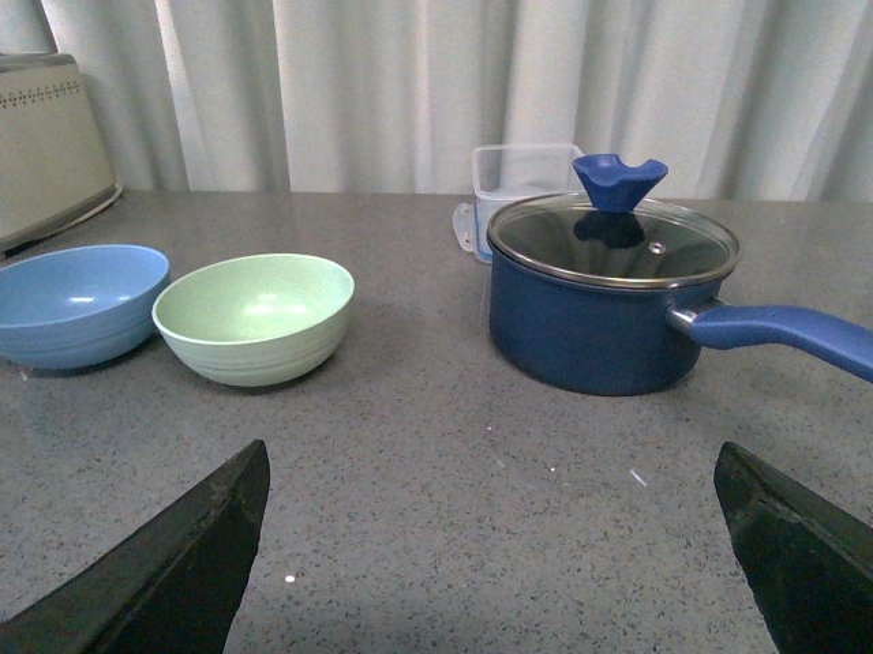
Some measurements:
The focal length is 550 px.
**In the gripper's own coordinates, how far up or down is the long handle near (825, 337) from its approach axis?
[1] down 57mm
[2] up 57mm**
[1] down 57mm

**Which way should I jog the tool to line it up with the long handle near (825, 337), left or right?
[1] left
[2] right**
[2] right

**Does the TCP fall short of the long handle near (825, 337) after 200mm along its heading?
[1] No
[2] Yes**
[1] No

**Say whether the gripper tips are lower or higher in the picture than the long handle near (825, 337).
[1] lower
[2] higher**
[1] lower

